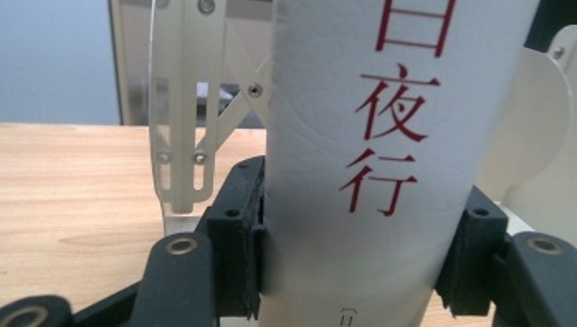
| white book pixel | [381, 172] |
